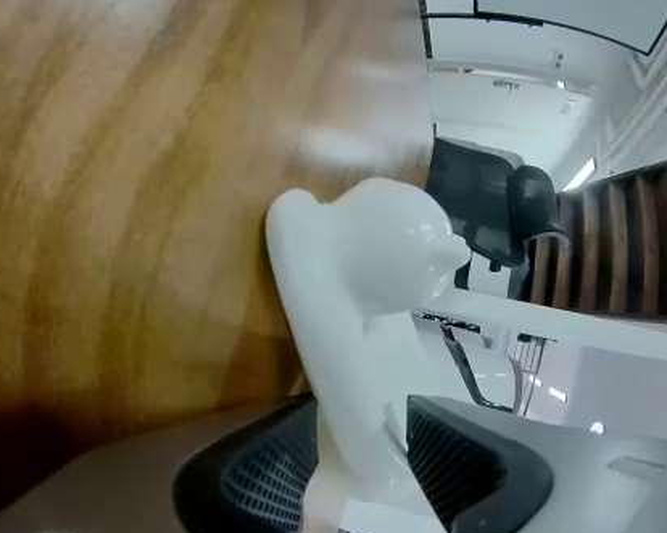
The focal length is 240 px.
**Question:** Pick the farther one: point (440, 110) or point (308, 139). Reply in plain English.
**Answer:** Between point (440, 110) and point (308, 139), the greater distance from the camera belongs to point (440, 110).

**Question:** Depth ordering question: point (511, 131) in front of point (575, 253) relative to the camera? Write 1 for yes and 0 for no.
**Answer:** 0

**Question:** Estimate the true distance between point (353, 71) and point (308, 139). Reply in plain English.
**Answer:** From point (353, 71) to point (308, 139) it is 0.057 metres.

**Question:** What's the camera's distance to point (500, 398)? Reply in plain English.
**Answer:** The distance from the camera to point (500, 398) comes out to 0.904 metres.

**Question:** Tell me if point (237, 347) is nearer to the camera than 0.092 metres. Write 1 for yes and 0 for no.
**Answer:** 1

